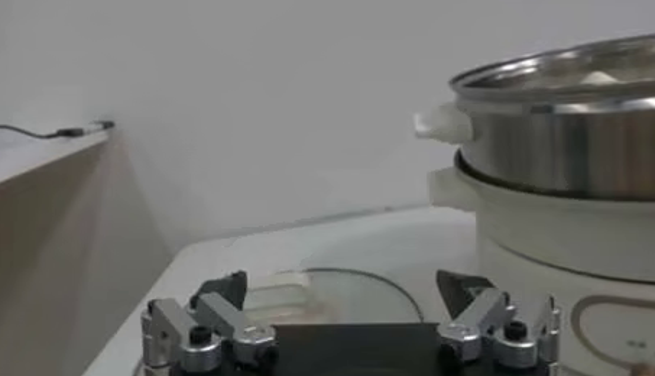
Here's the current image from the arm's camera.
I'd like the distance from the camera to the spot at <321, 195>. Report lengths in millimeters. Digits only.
771
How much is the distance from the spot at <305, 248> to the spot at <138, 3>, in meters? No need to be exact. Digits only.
0.44
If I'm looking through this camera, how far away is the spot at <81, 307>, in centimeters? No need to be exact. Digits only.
86
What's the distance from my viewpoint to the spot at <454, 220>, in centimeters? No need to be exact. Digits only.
68
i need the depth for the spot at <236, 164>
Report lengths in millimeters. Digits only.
761
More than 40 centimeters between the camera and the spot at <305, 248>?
yes
